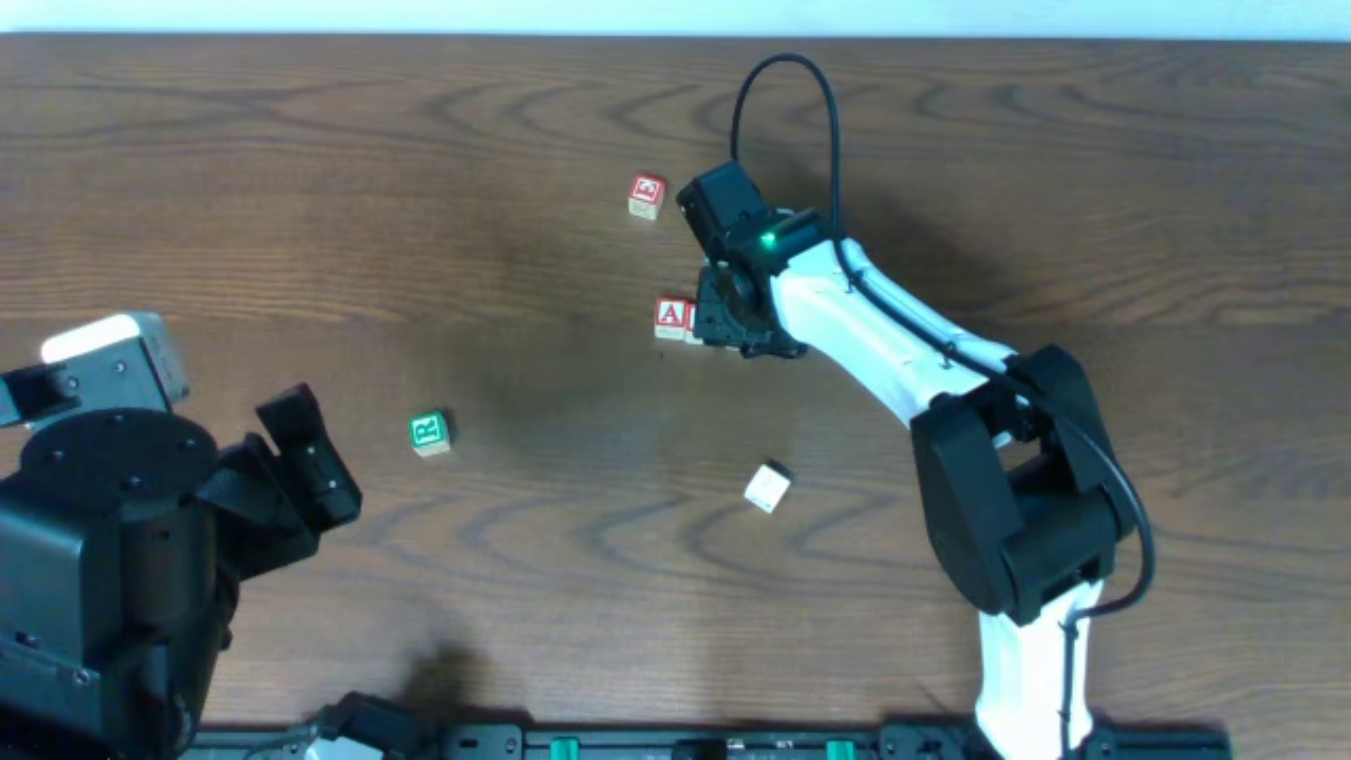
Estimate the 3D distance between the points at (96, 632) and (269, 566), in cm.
14.3
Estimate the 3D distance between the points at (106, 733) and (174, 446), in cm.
9.3
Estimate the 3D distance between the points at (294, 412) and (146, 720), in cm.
14.6
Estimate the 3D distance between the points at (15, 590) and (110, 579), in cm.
2.5
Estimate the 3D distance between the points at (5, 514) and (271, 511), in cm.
15.1
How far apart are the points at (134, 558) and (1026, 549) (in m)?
0.410
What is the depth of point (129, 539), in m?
0.299
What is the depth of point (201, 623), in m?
0.364
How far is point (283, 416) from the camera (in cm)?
43.7
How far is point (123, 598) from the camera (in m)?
0.308
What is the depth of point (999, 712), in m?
0.653
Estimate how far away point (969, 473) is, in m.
0.488
